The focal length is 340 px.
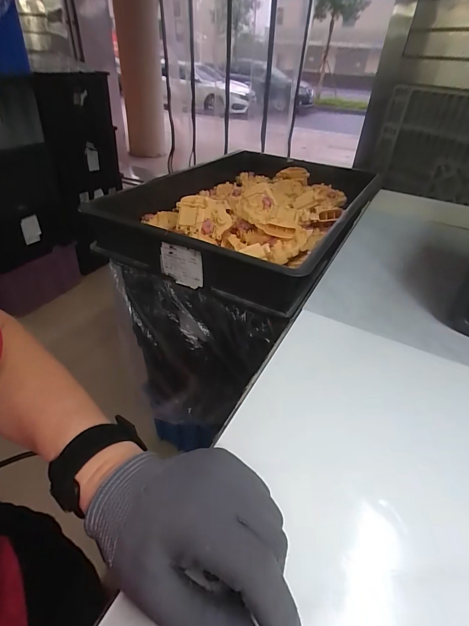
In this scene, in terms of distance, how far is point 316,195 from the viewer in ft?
2.204

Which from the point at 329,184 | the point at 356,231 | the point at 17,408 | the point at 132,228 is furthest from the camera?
the point at 329,184

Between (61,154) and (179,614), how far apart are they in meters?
1.711

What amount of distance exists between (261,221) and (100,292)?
1211 mm

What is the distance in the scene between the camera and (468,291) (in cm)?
35.8

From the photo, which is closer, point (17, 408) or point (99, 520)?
point (99, 520)

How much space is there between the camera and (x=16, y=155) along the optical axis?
122.8 cm

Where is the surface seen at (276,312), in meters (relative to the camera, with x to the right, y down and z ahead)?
(0.061, -0.001, 0.482)

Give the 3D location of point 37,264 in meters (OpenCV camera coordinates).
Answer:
(-0.874, -0.216, 1.485)

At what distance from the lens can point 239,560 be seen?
15.6cm

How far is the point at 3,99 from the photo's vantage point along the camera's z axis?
43.39 inches

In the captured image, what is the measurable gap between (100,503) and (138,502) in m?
0.030

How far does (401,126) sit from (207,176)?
154.0cm

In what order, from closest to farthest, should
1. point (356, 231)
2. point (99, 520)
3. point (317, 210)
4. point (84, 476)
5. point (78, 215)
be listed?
point (99, 520) → point (84, 476) → point (356, 231) → point (317, 210) → point (78, 215)

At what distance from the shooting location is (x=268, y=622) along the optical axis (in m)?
0.148

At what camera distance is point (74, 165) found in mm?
1526

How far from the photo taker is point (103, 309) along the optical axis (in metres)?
1.453

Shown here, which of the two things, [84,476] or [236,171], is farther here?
[236,171]

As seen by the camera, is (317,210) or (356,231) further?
(317,210)

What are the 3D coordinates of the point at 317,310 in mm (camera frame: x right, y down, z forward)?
(100, -3, 402)

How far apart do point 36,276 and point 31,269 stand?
35 millimetres

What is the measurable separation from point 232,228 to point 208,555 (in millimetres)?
525

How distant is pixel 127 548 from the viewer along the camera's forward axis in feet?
0.575
